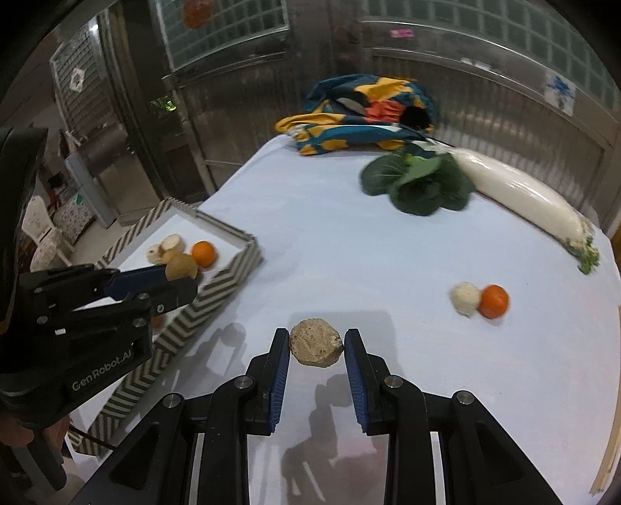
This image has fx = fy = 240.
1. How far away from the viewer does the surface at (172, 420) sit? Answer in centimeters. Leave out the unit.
5.4
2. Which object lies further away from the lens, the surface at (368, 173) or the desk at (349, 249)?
surface at (368, 173)
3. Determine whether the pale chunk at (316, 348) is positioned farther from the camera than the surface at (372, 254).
No.
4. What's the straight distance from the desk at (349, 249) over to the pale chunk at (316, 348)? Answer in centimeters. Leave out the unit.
16.8
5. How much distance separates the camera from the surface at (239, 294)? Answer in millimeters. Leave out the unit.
242
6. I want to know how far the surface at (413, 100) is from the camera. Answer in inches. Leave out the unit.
13.5
